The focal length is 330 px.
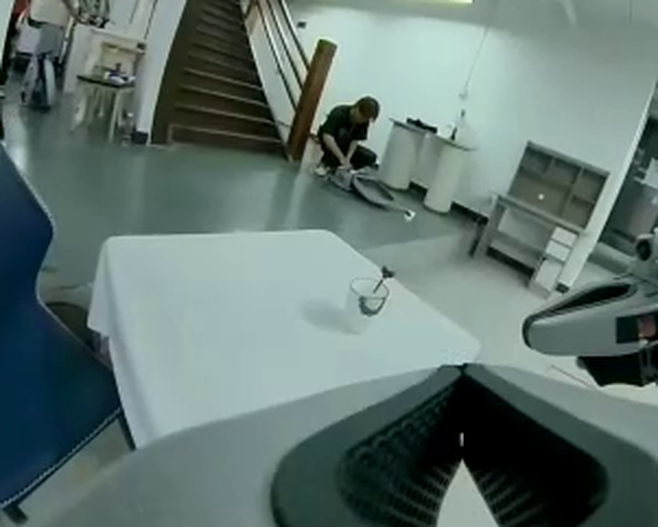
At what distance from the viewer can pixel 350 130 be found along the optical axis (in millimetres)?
3027

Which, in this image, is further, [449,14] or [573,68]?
[449,14]

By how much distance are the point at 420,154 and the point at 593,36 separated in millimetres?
2337

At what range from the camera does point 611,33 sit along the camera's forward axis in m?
1.870

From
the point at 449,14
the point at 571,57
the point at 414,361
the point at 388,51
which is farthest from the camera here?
the point at 388,51

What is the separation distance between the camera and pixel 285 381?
0.558 meters

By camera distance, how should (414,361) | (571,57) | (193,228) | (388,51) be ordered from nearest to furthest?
1. (414,361)
2. (193,228)
3. (571,57)
4. (388,51)

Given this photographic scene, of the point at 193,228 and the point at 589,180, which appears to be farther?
the point at 589,180

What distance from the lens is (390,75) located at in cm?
384.0

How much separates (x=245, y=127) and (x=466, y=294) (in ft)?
9.169

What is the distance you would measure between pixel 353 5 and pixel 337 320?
17.226 ft

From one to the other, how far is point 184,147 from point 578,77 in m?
3.769

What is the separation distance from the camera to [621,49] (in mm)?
1838

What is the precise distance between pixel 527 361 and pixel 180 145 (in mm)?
3228

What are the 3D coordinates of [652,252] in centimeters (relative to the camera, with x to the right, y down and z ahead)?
(22.8, 0.2, 16.2)

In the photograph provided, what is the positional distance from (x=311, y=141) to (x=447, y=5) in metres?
2.394

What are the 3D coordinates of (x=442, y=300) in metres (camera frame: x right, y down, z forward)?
(0.782, 0.283, 2.274)

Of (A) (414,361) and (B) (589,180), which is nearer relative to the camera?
(A) (414,361)

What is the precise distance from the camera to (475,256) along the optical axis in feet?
10.252

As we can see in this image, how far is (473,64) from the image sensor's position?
3.018 m

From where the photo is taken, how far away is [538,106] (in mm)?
2578

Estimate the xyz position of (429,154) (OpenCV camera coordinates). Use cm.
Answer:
(108.6, -124.3, 350.2)

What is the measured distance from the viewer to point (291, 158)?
3.525 meters
